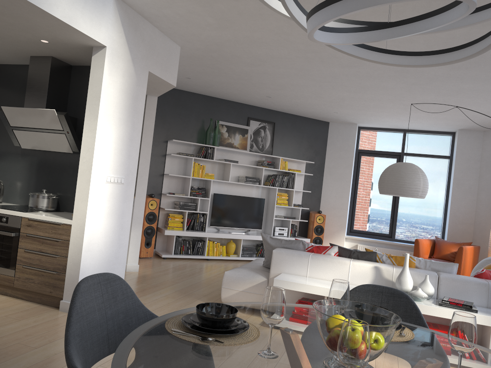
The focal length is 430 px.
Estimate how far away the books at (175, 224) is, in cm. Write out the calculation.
Edges: (165, 224), (182, 225)
Real size ≈ 31.5 cm
Apparent size = √((182 - 165)² + (225 - 224)²) = 17 px
Distance = focal length · real size / apparent size = 430 · 31.5 / 17 = 796.8 cm
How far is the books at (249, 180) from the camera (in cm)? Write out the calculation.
Edges: (238, 178), (260, 181)
Real size ≈ 43.0 cm
Apparent size = √((260 - 238)² + (181 - 178)²) = 22 px
Distance = focal length · real size / apparent size = 430 · 43.0 / 22 = 840.5 cm
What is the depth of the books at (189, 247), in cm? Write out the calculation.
Edges: (189, 240), (189, 255)
Real size ≈ 26.0 cm
Apparent size = 255 - 240 = 15 px
Distance = focal length · real size / apparent size = 430 · 26.0 / 15 = 745.3 cm
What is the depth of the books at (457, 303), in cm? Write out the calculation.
Edges: (441, 299), (473, 306)
Real size ≈ 28.0 cm
Apparent size = √((473 - 441)² + (306 - 299)²) = 33 px
Distance = focal length · real size / apparent size = 430 · 28.0 / 33 = 364.8 cm
